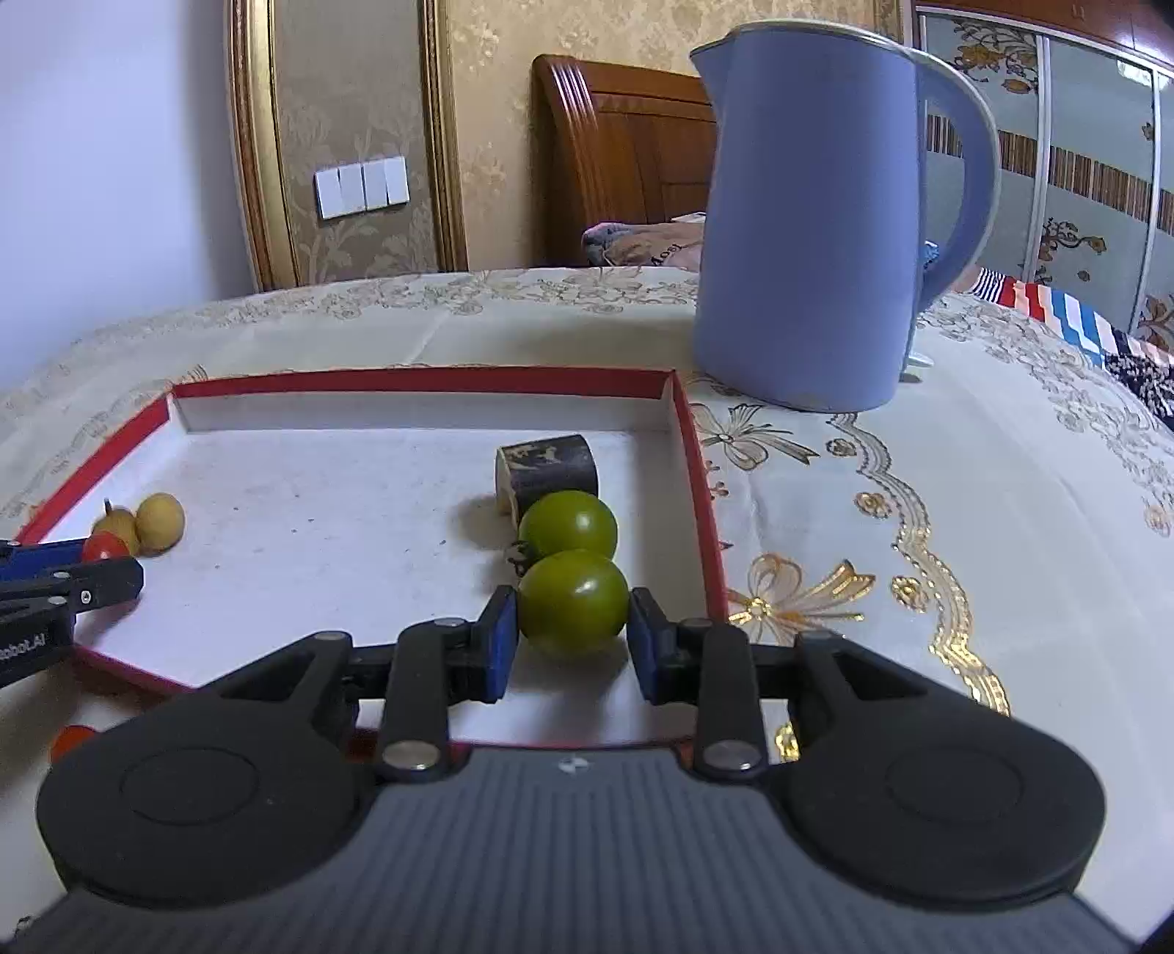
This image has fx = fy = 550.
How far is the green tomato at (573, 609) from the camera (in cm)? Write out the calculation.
Real size ≈ 2.6 cm
Edge pixels: (573, 550), (573, 654)
Size in the image = 654 − 550 = 104 px
Depth = focal length × real size ÷ size in the image = 550 × 2.6 ÷ 104 = 13.8 cm
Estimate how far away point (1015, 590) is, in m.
0.172
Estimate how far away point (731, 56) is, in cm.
24.2
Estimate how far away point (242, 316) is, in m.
0.518
